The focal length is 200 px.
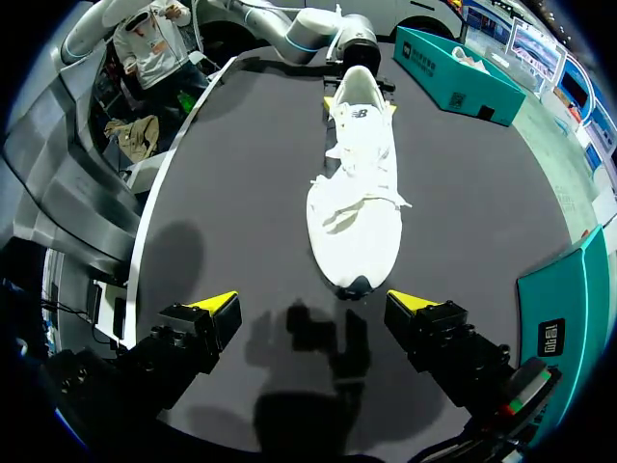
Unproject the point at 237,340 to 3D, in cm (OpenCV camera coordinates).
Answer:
(-8.9, 14.0, 20.1)

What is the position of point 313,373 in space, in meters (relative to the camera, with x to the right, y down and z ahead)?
(0.001, 0.167, 0.180)

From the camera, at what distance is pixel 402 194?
0.883 feet

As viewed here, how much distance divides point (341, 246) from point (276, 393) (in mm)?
187

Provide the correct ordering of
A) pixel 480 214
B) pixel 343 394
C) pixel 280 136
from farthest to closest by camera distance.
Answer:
pixel 280 136
pixel 480 214
pixel 343 394

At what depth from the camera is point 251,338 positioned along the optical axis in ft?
0.66

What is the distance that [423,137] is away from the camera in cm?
32.0

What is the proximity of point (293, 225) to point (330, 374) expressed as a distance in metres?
0.19

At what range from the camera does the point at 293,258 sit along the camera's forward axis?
0.795 ft

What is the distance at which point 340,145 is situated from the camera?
0.650ft

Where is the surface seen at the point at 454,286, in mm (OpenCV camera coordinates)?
(180, 83, 205)

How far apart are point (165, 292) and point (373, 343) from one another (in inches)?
11.38

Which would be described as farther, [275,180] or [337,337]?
[275,180]

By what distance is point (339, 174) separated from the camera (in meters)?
0.19

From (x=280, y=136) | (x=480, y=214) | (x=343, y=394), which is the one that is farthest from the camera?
(x=280, y=136)

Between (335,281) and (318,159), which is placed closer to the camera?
(335,281)

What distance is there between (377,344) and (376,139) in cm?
22.1

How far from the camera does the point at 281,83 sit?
44.5 cm

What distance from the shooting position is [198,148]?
1.175 feet

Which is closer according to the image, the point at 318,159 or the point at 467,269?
the point at 467,269

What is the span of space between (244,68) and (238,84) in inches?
6.36

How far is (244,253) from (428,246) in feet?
0.78

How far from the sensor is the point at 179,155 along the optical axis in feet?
1.18
